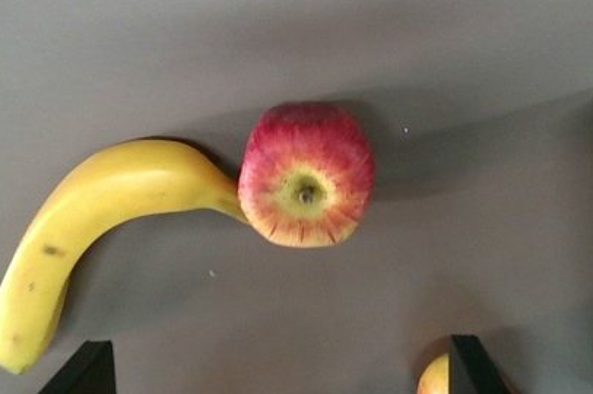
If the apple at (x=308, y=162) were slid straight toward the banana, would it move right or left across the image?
left

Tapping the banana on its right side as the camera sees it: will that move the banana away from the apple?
yes

